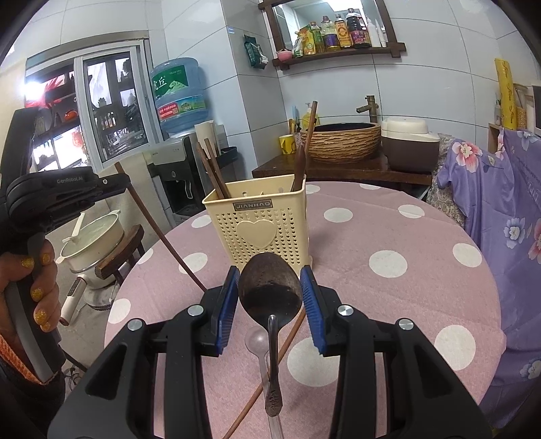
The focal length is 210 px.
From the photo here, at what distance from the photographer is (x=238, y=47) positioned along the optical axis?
2.491 feet

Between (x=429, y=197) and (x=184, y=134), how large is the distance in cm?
107.2

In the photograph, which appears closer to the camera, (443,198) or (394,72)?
(443,198)

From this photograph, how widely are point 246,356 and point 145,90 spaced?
4.340ft

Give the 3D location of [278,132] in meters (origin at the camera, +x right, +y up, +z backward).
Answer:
(0.052, 0.503, -1.142)

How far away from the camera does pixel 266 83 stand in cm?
99.1

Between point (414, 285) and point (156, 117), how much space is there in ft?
4.40

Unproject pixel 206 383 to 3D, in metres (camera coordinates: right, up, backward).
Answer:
(-0.078, -0.204, -0.188)

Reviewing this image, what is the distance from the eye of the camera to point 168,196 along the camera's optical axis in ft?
3.49

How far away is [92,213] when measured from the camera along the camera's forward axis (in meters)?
0.73

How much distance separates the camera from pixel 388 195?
50.3cm

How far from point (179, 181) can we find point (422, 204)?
1.08 meters

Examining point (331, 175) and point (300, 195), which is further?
point (331, 175)

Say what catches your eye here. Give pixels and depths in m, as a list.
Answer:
- utensil holder (259, 223): 0.279 m
- spoon (271, 290): 0.108 m
- sink (342, 138): 0.721 m
- counter (355, 169): 0.724 m
- table (389, 304): 0.239 m

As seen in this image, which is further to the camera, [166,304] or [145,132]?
[145,132]

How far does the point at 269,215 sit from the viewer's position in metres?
0.27

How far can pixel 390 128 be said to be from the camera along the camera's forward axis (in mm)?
572

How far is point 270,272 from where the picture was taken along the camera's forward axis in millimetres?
112
